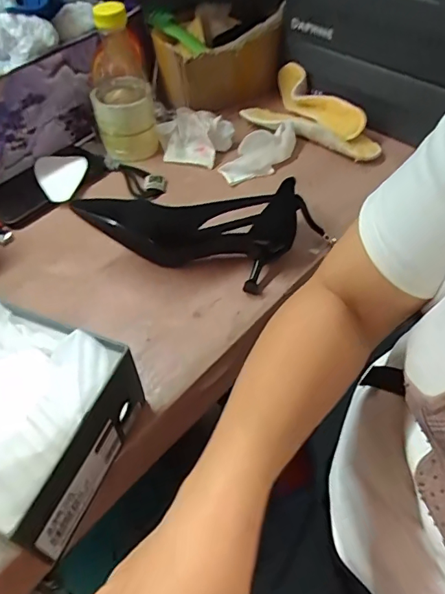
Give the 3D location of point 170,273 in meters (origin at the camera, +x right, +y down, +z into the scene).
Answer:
(-0.061, -0.028, 0.559)

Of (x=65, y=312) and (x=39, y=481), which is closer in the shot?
(x=39, y=481)

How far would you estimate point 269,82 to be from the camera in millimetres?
821

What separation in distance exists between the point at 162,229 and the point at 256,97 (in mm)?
434

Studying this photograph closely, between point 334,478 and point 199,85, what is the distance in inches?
22.58

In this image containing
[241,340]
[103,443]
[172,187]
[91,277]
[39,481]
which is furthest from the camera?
[172,187]

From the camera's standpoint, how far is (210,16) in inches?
30.91

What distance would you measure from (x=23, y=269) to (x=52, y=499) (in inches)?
12.53

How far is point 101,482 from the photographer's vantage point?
408 millimetres

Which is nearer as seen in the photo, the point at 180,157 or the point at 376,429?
the point at 376,429

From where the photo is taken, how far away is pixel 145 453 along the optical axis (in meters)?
0.458

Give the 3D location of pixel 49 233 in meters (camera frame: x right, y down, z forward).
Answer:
(-0.228, -0.083, 0.621)

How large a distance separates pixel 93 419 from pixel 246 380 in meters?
0.130

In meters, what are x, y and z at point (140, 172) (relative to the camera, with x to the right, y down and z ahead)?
(-0.116, -0.175, 0.663)

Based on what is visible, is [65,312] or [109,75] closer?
[65,312]

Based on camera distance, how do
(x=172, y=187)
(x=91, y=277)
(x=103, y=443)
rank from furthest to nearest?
(x=172, y=187) → (x=91, y=277) → (x=103, y=443)

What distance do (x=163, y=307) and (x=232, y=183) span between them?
9.05 inches

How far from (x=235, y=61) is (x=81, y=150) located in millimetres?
272

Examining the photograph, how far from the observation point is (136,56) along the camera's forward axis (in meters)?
0.779

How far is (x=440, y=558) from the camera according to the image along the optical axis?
31.2 cm

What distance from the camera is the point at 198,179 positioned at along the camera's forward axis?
0.698 meters

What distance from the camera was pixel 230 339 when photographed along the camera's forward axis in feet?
1.633

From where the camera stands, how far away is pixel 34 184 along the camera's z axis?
68.9 centimetres
